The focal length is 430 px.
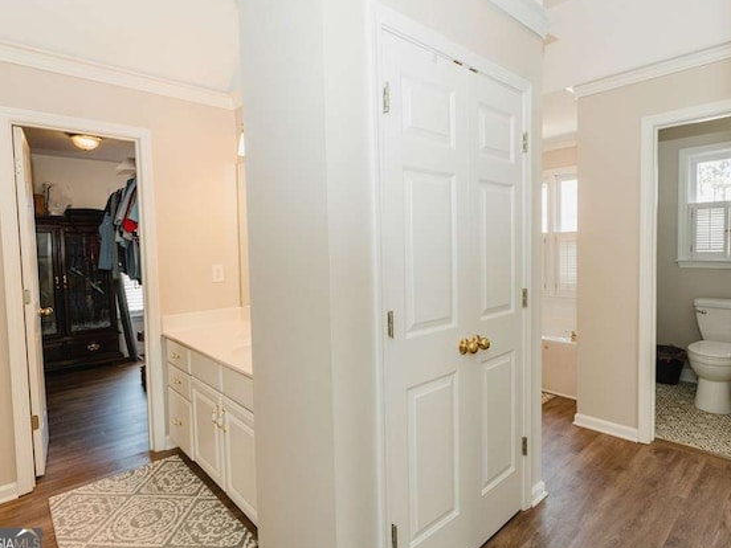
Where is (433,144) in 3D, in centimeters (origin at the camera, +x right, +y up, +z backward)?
(26, 49, -159)

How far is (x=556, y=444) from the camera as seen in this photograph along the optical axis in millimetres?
2870

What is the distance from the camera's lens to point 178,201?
9.91ft

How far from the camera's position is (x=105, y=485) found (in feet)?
8.53

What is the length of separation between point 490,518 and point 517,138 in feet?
5.86

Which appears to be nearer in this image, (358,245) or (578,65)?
(358,245)

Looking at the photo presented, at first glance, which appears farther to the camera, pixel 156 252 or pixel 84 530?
pixel 156 252

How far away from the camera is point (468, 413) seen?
1792mm

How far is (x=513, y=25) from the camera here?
200 cm

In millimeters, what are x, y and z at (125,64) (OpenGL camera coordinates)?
(-1496, 1311, -2725)

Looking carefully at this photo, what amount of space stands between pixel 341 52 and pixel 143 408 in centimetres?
365

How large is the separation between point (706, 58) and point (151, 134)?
350cm

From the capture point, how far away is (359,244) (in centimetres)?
139

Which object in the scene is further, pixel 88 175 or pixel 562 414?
pixel 88 175

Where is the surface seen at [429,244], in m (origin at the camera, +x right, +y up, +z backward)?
(0.24, 0.11, -1.60)

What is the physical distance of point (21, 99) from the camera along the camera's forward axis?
8.07 ft

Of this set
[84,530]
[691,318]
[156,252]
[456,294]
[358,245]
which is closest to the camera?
[358,245]

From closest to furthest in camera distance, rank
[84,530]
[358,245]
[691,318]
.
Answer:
[358,245] < [84,530] < [691,318]

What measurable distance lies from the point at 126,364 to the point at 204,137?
3430 millimetres

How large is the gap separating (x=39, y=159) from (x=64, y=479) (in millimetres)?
3898

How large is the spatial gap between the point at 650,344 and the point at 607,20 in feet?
7.21

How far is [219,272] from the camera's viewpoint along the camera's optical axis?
10.7 ft

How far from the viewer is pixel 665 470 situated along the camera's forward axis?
2.48 metres
